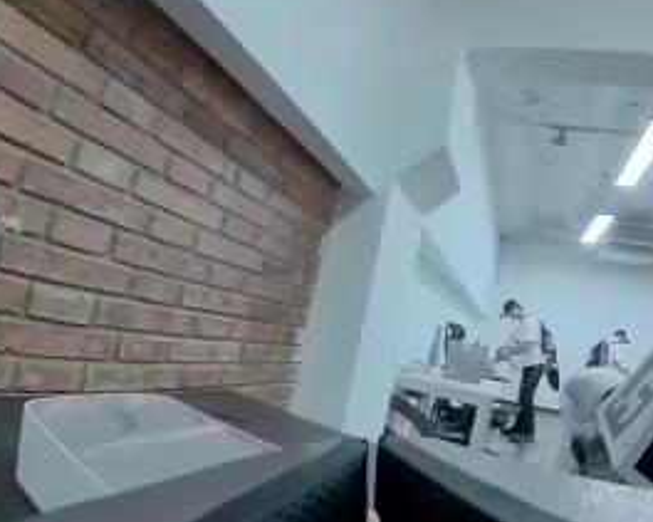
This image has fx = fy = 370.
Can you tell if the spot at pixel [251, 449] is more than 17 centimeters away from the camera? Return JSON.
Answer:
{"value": true}
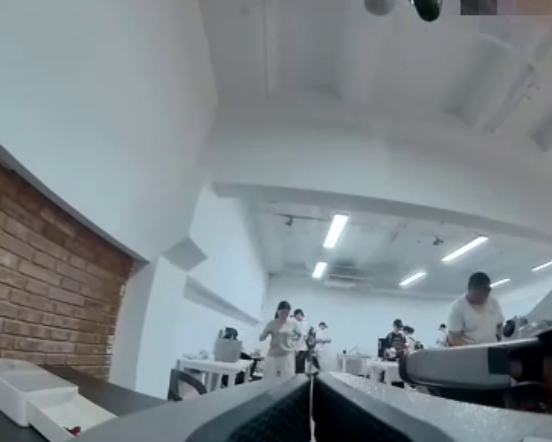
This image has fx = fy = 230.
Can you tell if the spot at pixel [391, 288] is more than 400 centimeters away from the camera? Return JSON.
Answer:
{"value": true}
